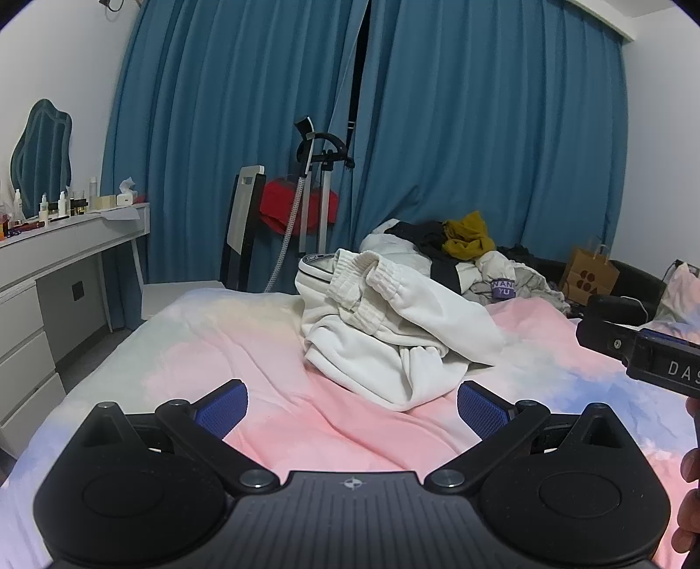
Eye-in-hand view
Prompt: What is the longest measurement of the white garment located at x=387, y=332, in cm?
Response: 32.0

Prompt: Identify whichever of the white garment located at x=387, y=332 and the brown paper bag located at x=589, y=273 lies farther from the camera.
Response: brown paper bag

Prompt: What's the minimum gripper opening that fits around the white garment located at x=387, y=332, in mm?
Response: 195

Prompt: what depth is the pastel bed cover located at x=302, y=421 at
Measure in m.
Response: 0.350

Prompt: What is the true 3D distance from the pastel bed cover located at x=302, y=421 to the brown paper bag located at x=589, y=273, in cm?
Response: 176.4

